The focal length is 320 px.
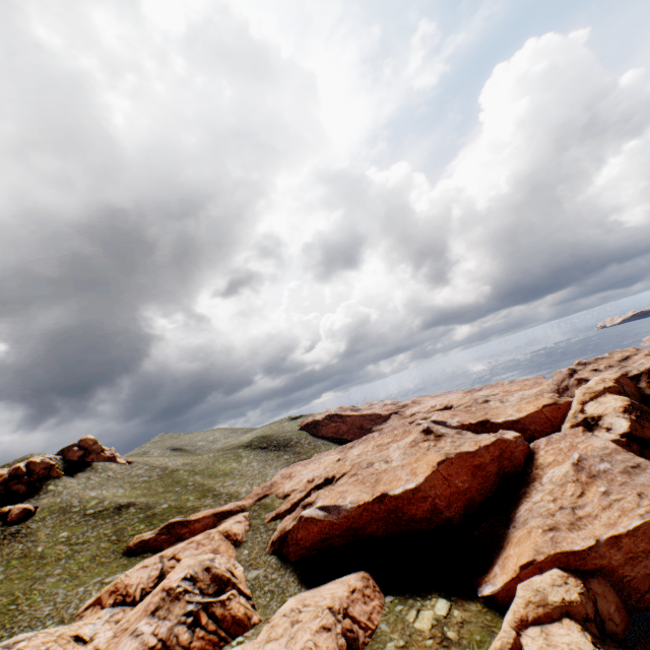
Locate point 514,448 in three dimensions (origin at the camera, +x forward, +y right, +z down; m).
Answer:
(51.88, 30.23, 19.70)

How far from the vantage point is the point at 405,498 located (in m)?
42.3

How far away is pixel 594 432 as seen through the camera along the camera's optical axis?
52.9m

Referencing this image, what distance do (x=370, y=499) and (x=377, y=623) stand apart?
43.4 feet

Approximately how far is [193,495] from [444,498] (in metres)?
46.5

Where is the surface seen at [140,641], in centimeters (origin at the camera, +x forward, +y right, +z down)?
(2773, -1573, 2700)

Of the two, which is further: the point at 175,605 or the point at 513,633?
the point at 175,605

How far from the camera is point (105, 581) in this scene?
42.1 m

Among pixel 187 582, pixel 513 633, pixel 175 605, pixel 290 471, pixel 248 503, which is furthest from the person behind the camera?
pixel 290 471

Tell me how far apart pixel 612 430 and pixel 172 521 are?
7101cm

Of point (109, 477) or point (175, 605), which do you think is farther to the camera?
point (109, 477)

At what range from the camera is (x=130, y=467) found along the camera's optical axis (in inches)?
2995

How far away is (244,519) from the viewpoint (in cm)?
5206

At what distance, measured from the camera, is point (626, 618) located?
27.2 m

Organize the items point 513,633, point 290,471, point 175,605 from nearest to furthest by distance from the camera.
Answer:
point 513,633 → point 175,605 → point 290,471

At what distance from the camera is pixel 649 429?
5038 centimetres

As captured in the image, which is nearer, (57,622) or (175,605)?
(175,605)

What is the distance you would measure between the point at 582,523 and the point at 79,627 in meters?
51.9

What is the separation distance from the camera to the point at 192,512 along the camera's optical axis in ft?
186

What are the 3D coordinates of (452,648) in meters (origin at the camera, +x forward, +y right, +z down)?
(28.36, 11.12, 28.23)

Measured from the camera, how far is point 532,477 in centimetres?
4734

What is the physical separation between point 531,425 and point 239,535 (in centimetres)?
5488

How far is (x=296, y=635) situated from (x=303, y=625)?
117cm
